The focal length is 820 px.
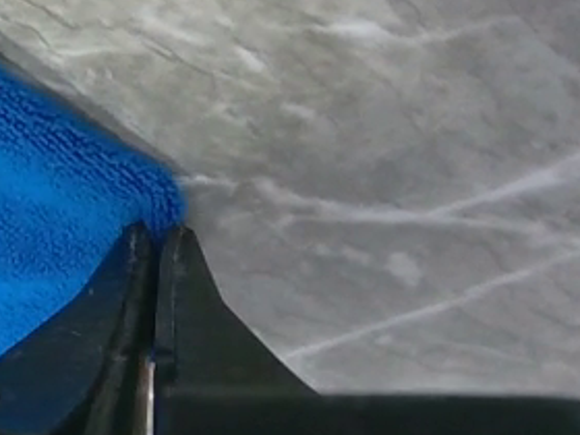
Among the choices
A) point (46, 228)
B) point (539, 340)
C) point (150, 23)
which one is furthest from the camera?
point (539, 340)

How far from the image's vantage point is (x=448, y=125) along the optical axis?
0.137 m

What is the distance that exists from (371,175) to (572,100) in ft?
0.112

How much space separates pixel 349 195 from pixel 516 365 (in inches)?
2.18

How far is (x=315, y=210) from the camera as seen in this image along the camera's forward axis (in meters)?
0.148

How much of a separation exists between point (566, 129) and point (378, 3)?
3.9 centimetres

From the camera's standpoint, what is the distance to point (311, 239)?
151 millimetres

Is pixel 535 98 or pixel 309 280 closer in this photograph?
pixel 535 98

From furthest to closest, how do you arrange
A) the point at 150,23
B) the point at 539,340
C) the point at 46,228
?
the point at 539,340 > the point at 46,228 > the point at 150,23

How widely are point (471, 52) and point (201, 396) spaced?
105mm

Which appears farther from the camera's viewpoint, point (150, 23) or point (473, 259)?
point (473, 259)

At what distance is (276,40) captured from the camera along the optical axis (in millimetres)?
127

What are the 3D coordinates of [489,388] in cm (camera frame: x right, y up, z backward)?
(4.0, -3.5, -17.7)

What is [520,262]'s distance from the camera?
156 mm

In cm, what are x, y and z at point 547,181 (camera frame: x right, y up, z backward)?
(4.3, 0.7, -14.5)

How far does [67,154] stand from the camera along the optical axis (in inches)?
5.33

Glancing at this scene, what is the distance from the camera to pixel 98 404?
0.071m

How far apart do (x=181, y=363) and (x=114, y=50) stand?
6.1cm

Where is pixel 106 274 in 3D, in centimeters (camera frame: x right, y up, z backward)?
(-2.6, -0.8, -11.4)

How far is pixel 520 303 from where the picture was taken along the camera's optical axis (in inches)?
6.40

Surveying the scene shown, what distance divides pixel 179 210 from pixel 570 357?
84 mm

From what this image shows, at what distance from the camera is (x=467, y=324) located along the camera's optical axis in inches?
6.52
